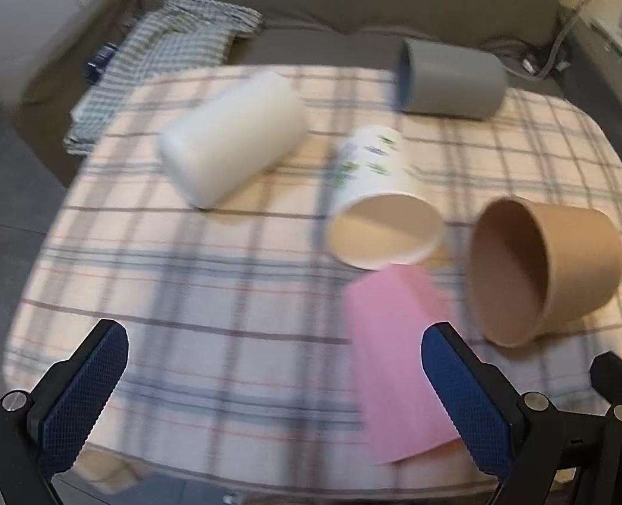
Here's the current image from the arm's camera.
Query: Hey, which is nearer the camera, the worktop near x=180, y=283 or the surface at x=101, y=493?
Result: Pretty sure it's the worktop near x=180, y=283.
Query: Is the surface at x=156, y=390 more than 20 inches from where the picture was taken? Answer yes or no.
Result: no
Query: Compute the depth of the surface at x=369, y=271 in camera coordinates. No need to be exact.
Result: About 10 inches.
